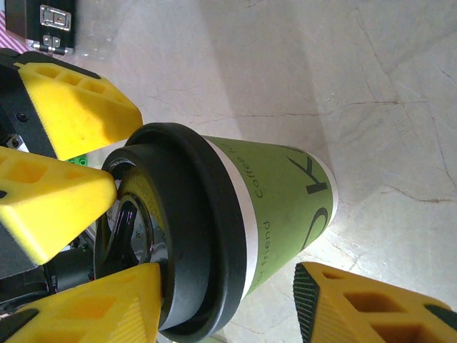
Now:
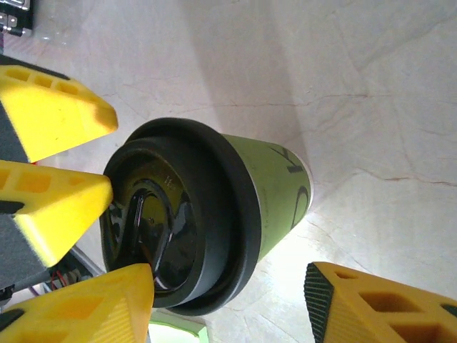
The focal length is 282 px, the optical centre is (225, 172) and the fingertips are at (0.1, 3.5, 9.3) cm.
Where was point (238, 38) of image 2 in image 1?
[256, 44]
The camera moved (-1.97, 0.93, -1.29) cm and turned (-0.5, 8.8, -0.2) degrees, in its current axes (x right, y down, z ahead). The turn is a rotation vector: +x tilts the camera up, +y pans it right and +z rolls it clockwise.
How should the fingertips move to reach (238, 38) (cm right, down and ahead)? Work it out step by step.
In image 1: (256, 44)
Lens distortion: small
Corrected for the turn = (256, 44) rotated by (0.5, -8.8, 0.2) degrees = (213, 42)
Disparity in x = 213 - 238 = -25 px
Pixels from centre = 213 - 225 = -12 px
Depth = (focal length × move right - pixels from centre × move ahead) / disparity = (282 × (-1.97) - (-12) × (-1.29)) / (-25) = (-555.54 - 15.48) / (-25) = -571.02 / (-25) = 22.8 cm
Right of the camera = (x - centre x) × depth / focal length = (238 - 225) × 22.8 / 282 = 1.1 cm
Down from the camera = (y - centre y) × depth / focal length = (38 - 172) × 22.8 / 282 = -10.8 cm
Offset = (right, down, depth) - fingertips = (1.1, -10.8, 22.8) - (0.1, 3.5, 9.3) = (1.0, -14.3, 13.5) cm
Between the fingers? no
